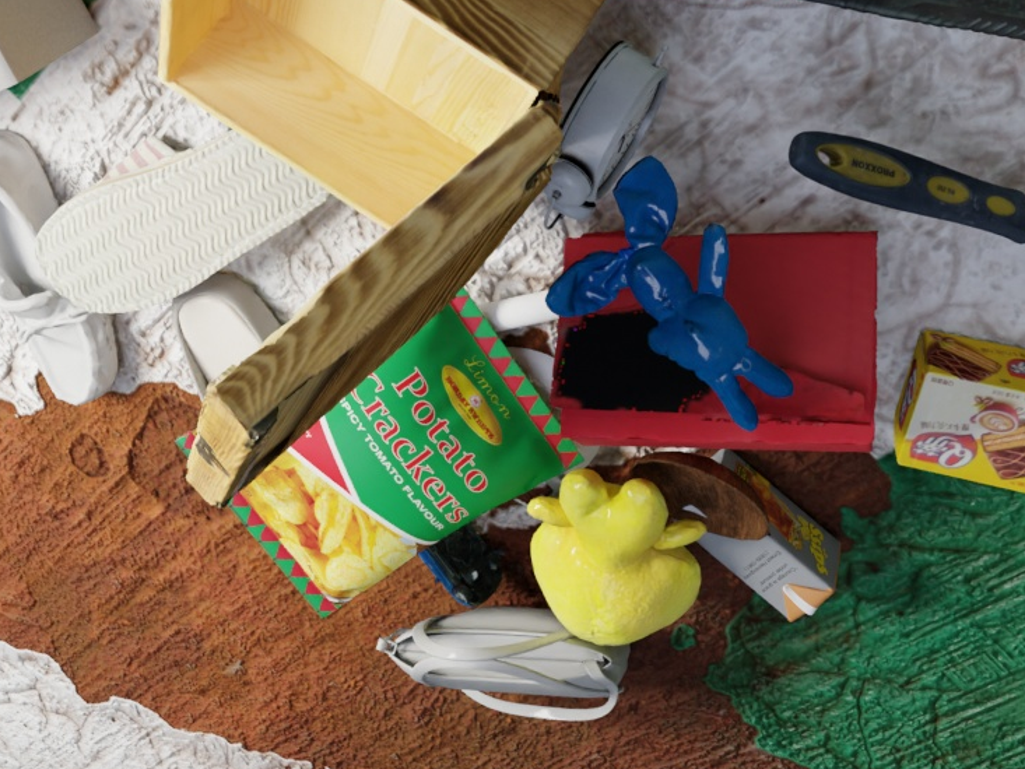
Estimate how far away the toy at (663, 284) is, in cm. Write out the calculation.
Edges: (583, 258), (793, 393)
Real span parallel to the image plane ≈ 15.3 cm
Span in pixels = √((793 − 583)² + (393 − 258)²) = 250 px
Focal length ≈ 1280 px
Distance from the camera = focal length × real span / span in pixels = 1280 × 15.3 / 250 = 78.3 cm
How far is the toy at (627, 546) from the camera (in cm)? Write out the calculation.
Edges: (531, 563), (699, 564)
Real span parallel to the image plane ≈ 12.7 cm
Span in pixels = √((699 − 531)² + (564 − 563)²) = 168 px
Distance from the camera = focal length × real span / span in pixels = 1280 × 12.7 / 168 = 96.8 cm
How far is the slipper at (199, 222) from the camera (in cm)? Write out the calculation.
Edges: (55, 291), (273, 154)
Real span parallel to the image plane ≈ 19.9 cm
Span in pixels = √((273 − 55)² + (291 − 154)²) = 257 px
Distance from the camera = focal length × real span / span in pixels = 1280 × 19.9 / 257 = 99.1 cm
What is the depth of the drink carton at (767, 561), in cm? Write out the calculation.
Edges: (710, 456), (838, 565)
Real span parallel to the image plane ≈ 13.1 cm
Span in pixels = √((838 − 710)² + (565 − 456)²) = 168 px
Distance from the camera = focal length × real span / span in pixels = 1280 × 13.1 / 168 = 99.8 cm
